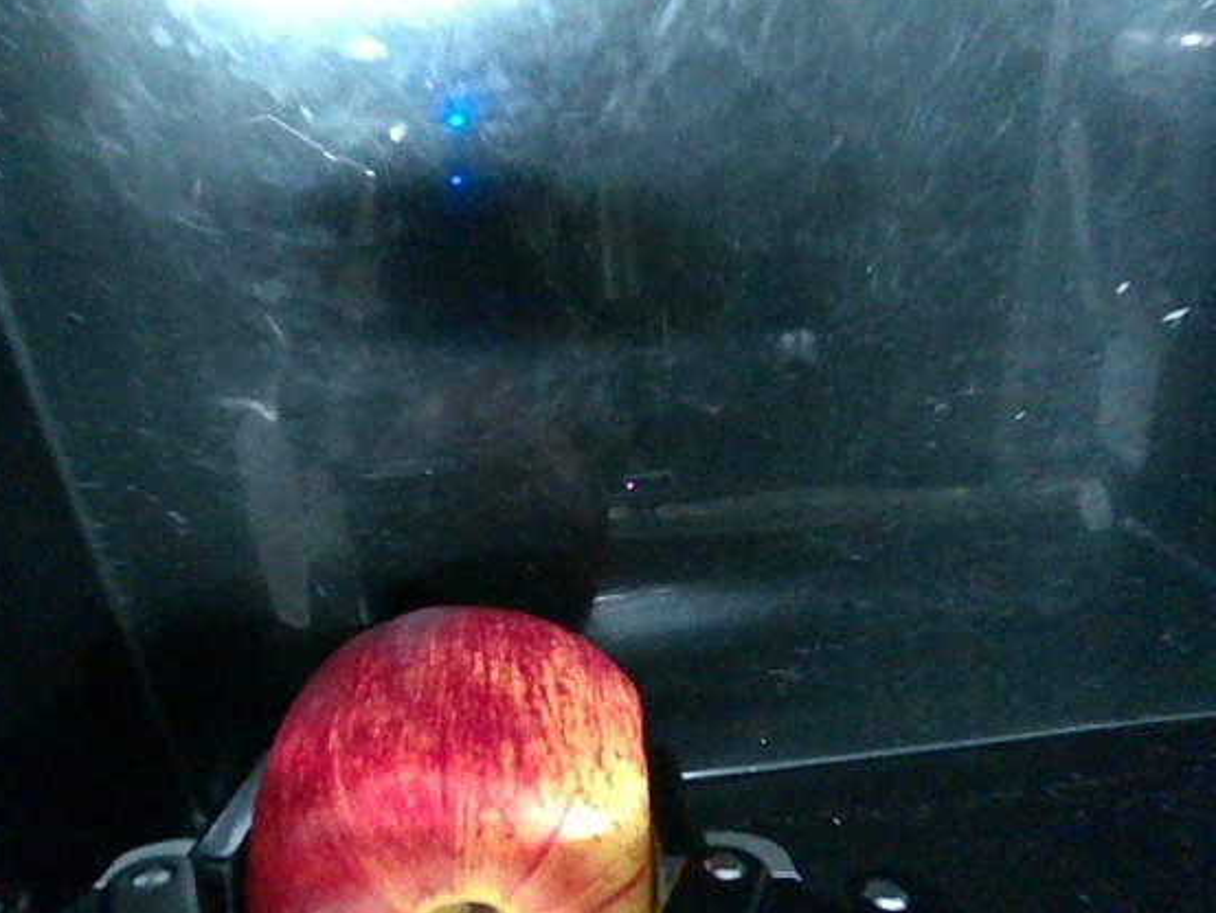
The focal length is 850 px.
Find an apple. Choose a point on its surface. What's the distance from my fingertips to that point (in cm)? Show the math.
Where the fingertips would meet: pixel (467, 787), depth ~ 16.4 cm
Apple: pixel (453, 797), depth ~ 12.4 cm
Ahead = object depth - fingertip depth = 12.4 - 16.4 = -4.0 cm
Right of the fingertips ~ 0.1 cm
Down from the fingertips ~ -1.4 cm
Straight-line distance = sqrt(ahead**2 + right**2 + down**2) = sqrt((-4.0)**2 + 0.1**2 + (-1.4)**2) = 4.2 cm
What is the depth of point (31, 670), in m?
0.188
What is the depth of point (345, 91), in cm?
14.3
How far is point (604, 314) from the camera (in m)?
0.161
